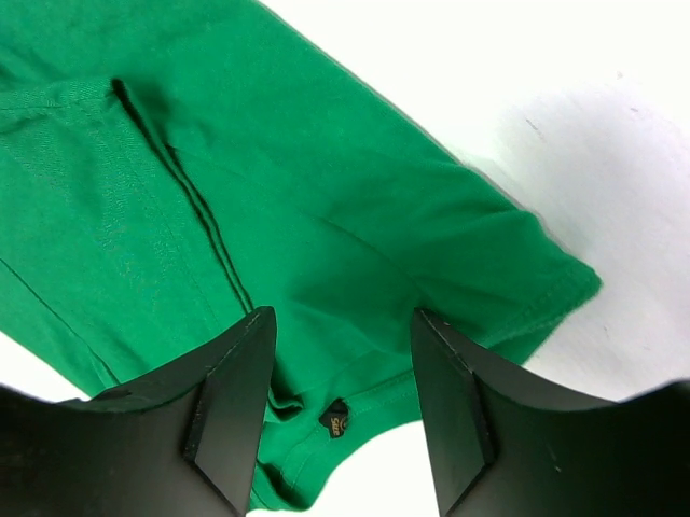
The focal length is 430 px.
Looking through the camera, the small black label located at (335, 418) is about 20 cm away.
